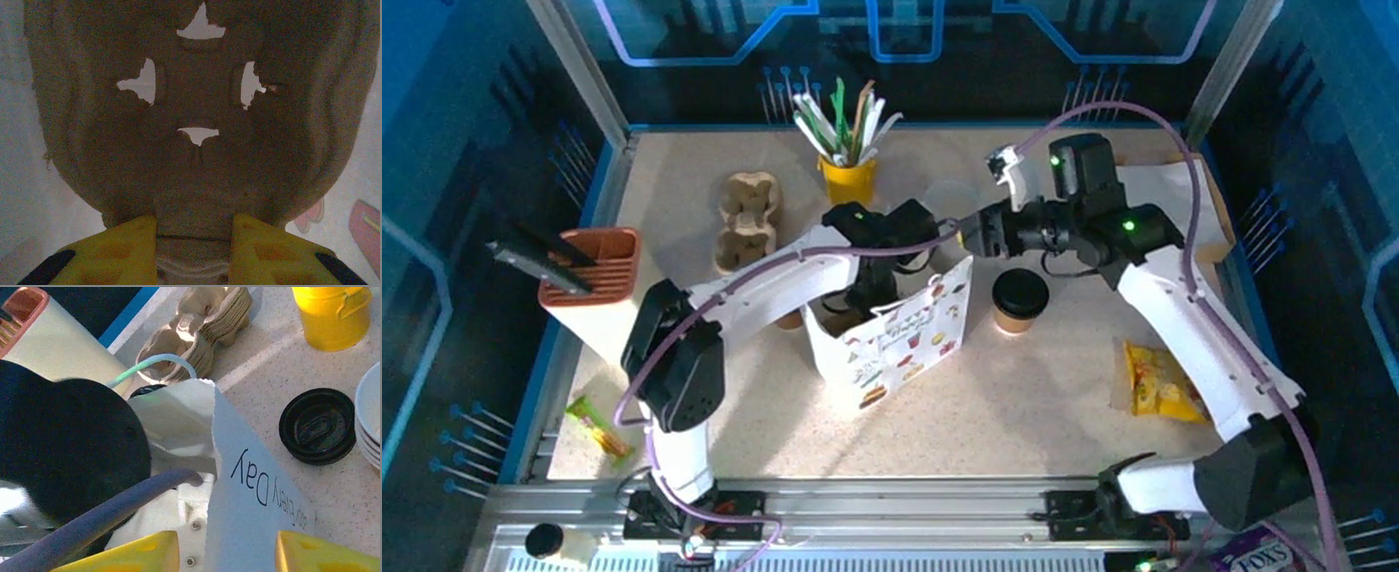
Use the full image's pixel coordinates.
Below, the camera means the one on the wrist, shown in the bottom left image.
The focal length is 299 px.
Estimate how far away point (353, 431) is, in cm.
31.8
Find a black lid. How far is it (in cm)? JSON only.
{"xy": [317, 426], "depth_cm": 35.9}
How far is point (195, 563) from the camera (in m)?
0.16
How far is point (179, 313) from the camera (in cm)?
47.9
